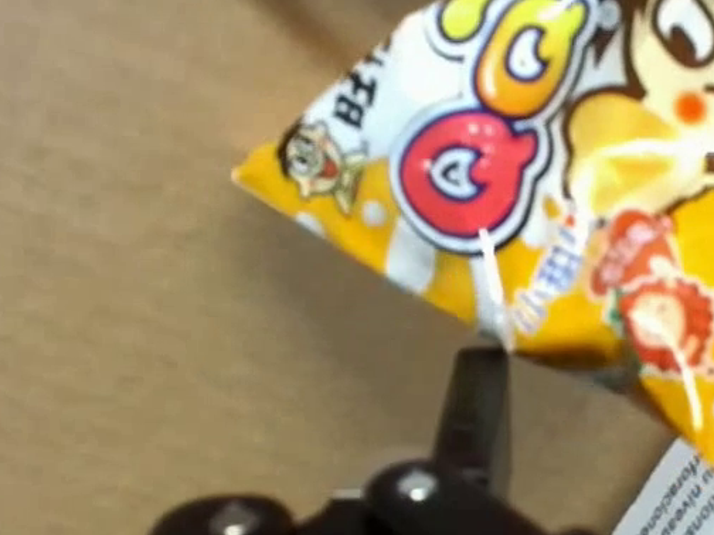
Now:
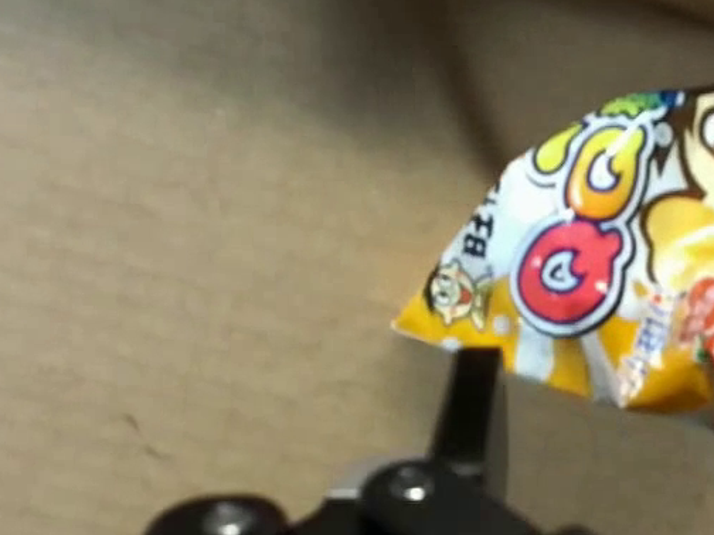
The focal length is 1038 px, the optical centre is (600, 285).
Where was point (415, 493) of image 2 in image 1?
on the gripper
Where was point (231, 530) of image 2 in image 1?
on the gripper
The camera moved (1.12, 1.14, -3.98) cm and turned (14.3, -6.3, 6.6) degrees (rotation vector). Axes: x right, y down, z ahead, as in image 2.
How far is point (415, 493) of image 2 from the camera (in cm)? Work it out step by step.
Match in image 1: it moves with the camera, so can't triangulate
Depth ≈ 11.3 cm
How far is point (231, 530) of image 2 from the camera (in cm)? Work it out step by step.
Match in image 1: it moves with the camera, so can't triangulate
Depth ≈ 10.4 cm
